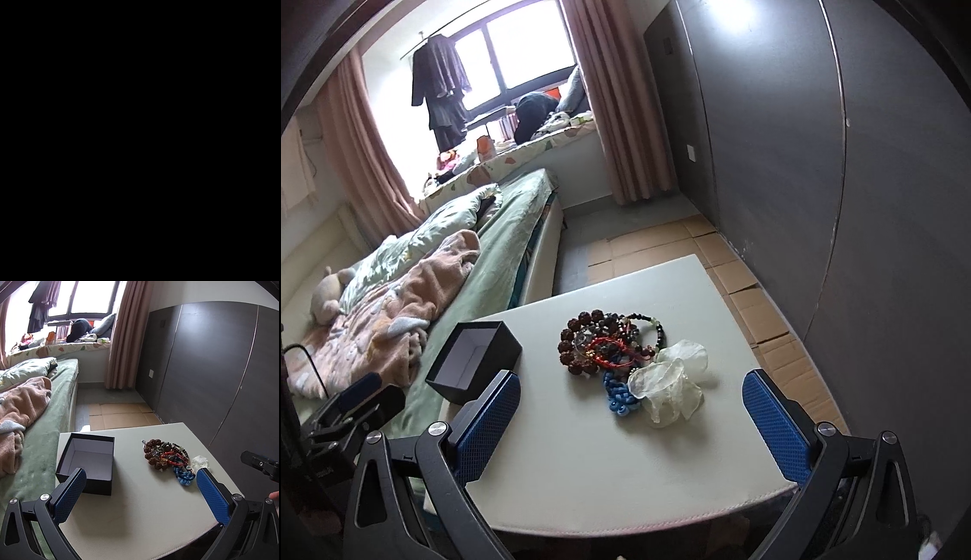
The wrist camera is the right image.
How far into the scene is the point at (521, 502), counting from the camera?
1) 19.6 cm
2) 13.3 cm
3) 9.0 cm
1) 19.6 cm
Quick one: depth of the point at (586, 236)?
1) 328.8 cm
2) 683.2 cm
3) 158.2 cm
3) 158.2 cm
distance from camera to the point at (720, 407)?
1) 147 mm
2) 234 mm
2) 234 mm
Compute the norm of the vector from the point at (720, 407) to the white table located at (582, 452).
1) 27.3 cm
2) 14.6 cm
2) 14.6 cm
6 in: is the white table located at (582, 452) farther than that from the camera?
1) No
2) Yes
2) Yes
